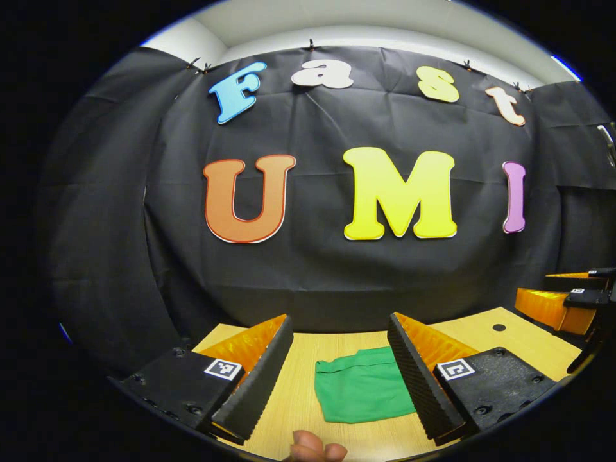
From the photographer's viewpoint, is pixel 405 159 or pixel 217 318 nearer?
pixel 405 159

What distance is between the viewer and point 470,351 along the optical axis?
0.199 ft

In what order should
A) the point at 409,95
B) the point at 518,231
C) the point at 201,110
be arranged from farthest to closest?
the point at 201,110
the point at 409,95
the point at 518,231

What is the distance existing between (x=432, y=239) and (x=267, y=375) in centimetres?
58.1

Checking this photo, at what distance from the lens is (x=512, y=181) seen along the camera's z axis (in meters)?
0.44

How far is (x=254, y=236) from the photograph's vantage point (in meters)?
0.60

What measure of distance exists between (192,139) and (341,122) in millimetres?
582

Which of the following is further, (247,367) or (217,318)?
(217,318)

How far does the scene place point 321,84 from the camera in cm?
61.6

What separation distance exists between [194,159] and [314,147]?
1.489ft

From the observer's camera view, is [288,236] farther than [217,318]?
No

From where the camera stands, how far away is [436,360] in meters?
0.06

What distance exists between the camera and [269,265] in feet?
1.96

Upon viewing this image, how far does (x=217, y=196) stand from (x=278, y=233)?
0.846 ft

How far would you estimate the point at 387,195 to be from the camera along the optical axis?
53.9 cm

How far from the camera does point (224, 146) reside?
2.131ft

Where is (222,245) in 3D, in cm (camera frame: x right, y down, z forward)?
(-27.3, 5.0, 61.4)

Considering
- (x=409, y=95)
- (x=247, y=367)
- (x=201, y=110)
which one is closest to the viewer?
(x=247, y=367)

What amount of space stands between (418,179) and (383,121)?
0.27 meters

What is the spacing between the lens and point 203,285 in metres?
0.63

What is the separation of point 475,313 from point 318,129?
94.2cm

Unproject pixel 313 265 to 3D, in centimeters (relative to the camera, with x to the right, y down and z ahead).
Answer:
(1.4, 11.1, 57.7)

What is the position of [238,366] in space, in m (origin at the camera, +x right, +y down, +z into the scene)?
(-0.033, 0.064, 0.066)
